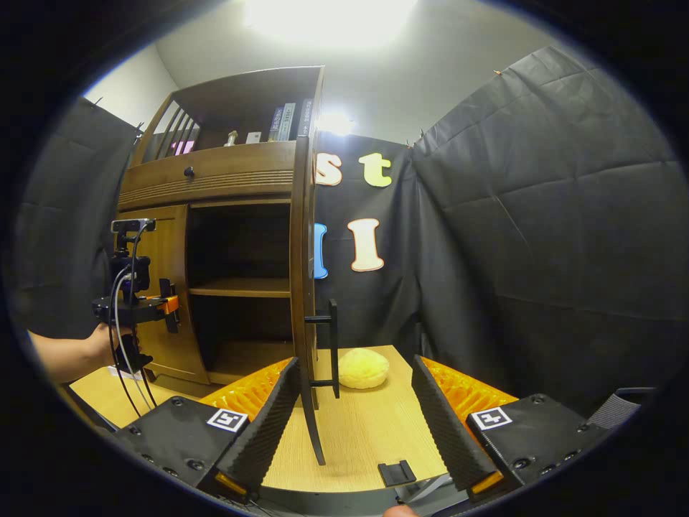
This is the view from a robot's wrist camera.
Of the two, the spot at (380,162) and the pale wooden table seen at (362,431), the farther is the spot at (380,162).
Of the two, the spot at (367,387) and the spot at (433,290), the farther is the spot at (433,290).
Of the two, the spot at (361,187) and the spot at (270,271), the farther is the spot at (361,187).
